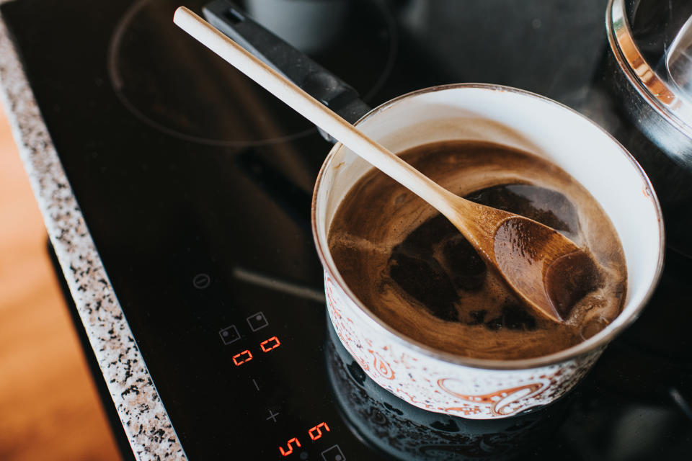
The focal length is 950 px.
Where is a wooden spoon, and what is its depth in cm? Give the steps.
Position in the image: (481, 225)
Edges: (176, 12), (582, 294)
Apparent size = √((582 - 176)² + (294 - 12)²) = 494 px
True size ≈ 24.0 cm
Distance = focal length · true size / apparent size = 950 · 24.0 / 494 = 46.2 cm
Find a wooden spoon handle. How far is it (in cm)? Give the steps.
Position in the image: (318, 114)
Edges: (175, 13), (458, 214)
Apparent size = √((458 - 175)² + (214 - 13)²) = 347 px
True size ≈ 16.1 cm
Distance = focal length · true size / apparent size = 950 · 16.1 / 347 = 44.1 cm
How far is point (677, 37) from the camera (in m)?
0.472
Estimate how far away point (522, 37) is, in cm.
61.5
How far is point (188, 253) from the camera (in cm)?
51.6
